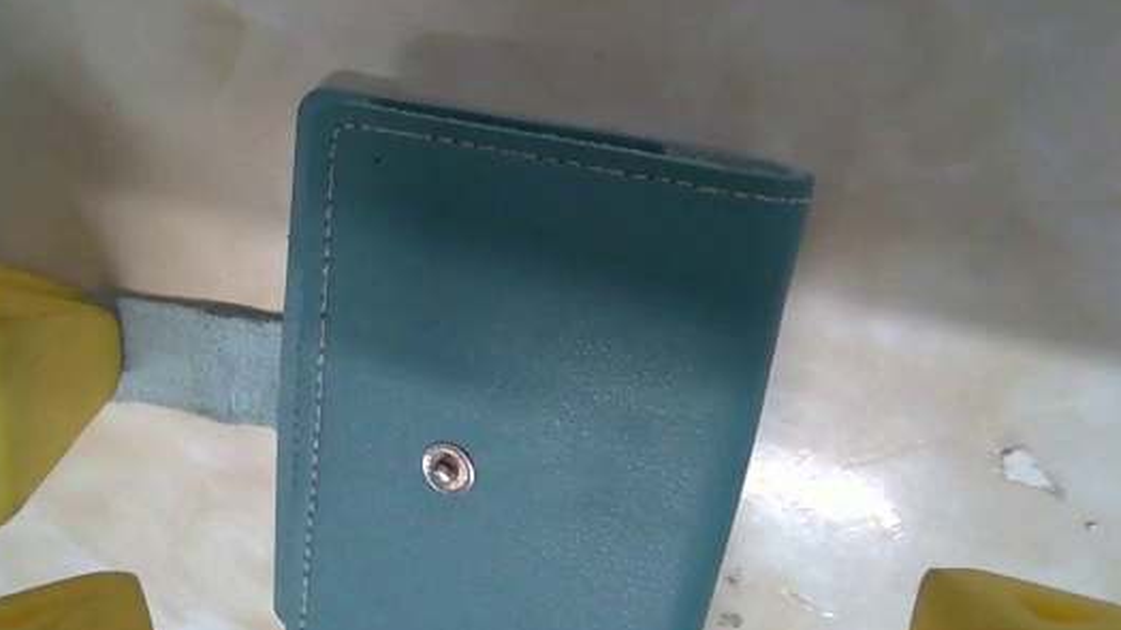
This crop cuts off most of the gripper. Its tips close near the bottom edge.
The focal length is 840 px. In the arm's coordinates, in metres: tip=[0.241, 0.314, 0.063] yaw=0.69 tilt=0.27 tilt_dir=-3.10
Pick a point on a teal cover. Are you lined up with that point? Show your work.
Teal cover: at (551, 302)
Spot straight below the gripper: (579, 468)
Error right in the image: about -0.005 m
Error up in the image: about 0.026 m
Image right, in the arm's axes = (cos(yaw), sin(yaw)) = (cos(0.69), sin(0.69)) = (0.771, 0.637)
Image up, in the arm's axes = (-sin(yaw), cos(yaw)) = (-0.637, 0.771)
Move = error right * image right + error up * image up = -0.005 * (0.771, 0.637) + 0.026 * (-0.637, 0.771) = (-0.020, 0.017) m
Target = tip + move = (0.241, 0.314) + (-0.020, 0.017) = (0.221, 0.331) m
Distance to move = sqrt((-0.020)^2 + 0.017^2) = 0.026 m
Lined up (within 0.02 m)? 0.026 >= 0.02, so no
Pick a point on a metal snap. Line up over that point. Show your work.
Metal snap: at (447, 466)
Spot straight below the gripper: (579, 468)
Error right in the image: about -0.021 m
Error up in the image: about -0.002 m
Image right, in the arm's axes = (cos(yaw), sin(yaw)) = (cos(0.69), sin(0.69)) = (0.771, 0.637)
Image up, in the arm's axes = (-sin(yaw), cos(yaw)) = (-0.637, 0.771)
Move = error right * image right + error up * image up = -0.021 * (0.771, 0.637) + (-0.002) * (-0.637, 0.771) = (-0.015, -0.015) m
Target = tip + move = (0.241, 0.314) + (-0.015, -0.015) = (0.226, 0.299) m
Distance to move = sqrt((-0.015)^2 + (-0.015)^2) = 0.021 m
Lined up before the move (within 0.02 m)? 0.021 >= 0.02, so no
